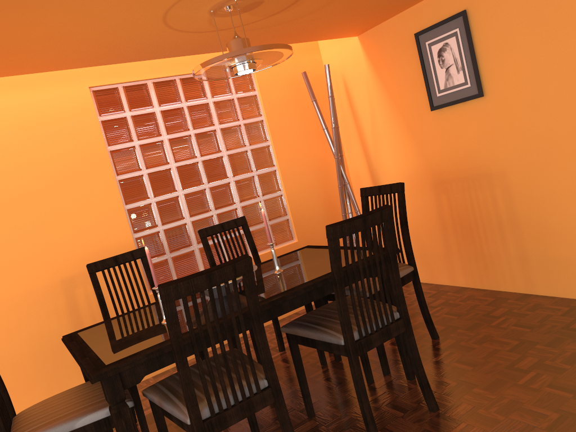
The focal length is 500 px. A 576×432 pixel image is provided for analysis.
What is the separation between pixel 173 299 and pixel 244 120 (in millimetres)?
2176

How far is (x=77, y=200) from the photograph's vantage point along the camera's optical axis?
2.78m

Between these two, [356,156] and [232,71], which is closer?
[232,71]

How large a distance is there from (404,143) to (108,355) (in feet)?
7.50

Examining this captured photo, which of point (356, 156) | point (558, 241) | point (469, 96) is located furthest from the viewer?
point (356, 156)

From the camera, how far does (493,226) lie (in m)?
2.82

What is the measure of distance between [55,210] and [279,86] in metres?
1.67

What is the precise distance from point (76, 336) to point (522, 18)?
2439 millimetres

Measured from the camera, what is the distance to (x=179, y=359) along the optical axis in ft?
4.53

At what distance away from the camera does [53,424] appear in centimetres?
159

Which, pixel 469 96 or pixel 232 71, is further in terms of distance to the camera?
pixel 469 96

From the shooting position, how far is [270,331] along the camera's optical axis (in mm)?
3216

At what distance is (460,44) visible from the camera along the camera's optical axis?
2.66 m

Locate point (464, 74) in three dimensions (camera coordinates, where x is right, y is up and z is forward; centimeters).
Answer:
(95, 76, 269)

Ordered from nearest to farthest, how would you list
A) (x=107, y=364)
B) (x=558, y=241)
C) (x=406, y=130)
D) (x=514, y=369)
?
1. (x=107, y=364)
2. (x=514, y=369)
3. (x=558, y=241)
4. (x=406, y=130)

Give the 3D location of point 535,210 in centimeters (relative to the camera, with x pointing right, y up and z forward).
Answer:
(128, 3, 258)

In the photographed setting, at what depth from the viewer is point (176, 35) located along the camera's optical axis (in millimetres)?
2290

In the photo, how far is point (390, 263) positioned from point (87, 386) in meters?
1.20

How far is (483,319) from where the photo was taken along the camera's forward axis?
2562 mm

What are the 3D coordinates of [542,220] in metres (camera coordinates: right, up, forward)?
(1.31, -0.02, 2.56)

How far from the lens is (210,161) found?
3.21m

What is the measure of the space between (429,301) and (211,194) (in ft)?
4.95

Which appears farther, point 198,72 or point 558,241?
point 558,241
